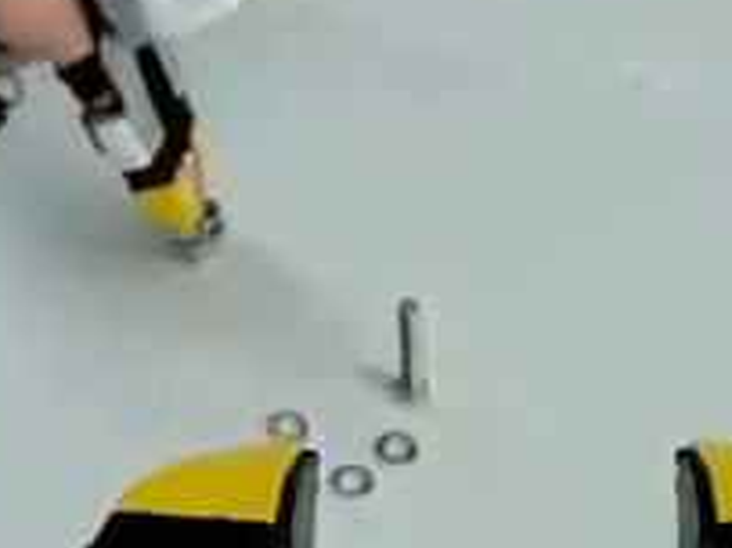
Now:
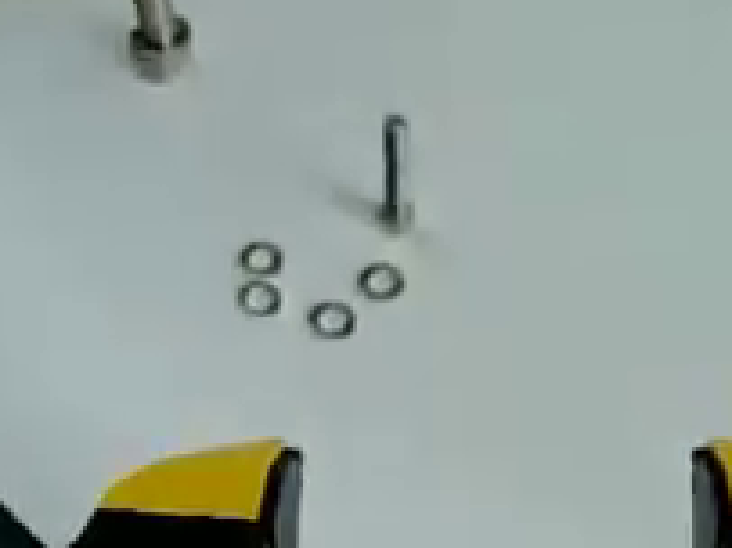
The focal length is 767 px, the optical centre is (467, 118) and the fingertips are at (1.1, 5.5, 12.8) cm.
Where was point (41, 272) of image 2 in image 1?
[80, 426]
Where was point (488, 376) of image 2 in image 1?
[496, 533]
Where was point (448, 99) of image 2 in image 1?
[461, 281]
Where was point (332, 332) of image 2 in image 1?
[351, 491]
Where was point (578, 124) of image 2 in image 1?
[581, 302]
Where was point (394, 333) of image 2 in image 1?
[410, 498]
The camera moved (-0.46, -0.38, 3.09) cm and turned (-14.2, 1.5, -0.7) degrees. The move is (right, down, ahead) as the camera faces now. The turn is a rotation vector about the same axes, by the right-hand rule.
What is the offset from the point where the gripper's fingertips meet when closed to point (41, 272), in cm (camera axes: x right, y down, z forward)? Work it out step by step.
Same point in image 1: (80, 426)
Lens distortion: too large to triangulate
Estimated depth ≈ 29.0 cm
Right of the camera ≈ -18.5 cm
Down from the camera ≈ 6.7 cm
Offset = (right, down, depth) − fingertips = (-18.5, 6.7, 29.0) − (1.1, 5.5, 12.8) = (-19.6, 1.2, 16.2) cm
If I closed now, would that point be between the fingertips? no
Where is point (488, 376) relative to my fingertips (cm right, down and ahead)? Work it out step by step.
Same point in image 1: (496, 533)
Lens distortion: too large to triangulate
Estimated depth ≈ 27.4 cm
Right of the camera ≈ 0.8 cm
Down from the camera ≈ 9.6 cm
Offset = (right, down, depth) − fingertips = (0.8, 9.6, 27.4) − (1.1, 5.5, 12.8) = (-0.3, 4.1, 14.6) cm
If I closed now, would that point be between the fingertips? no
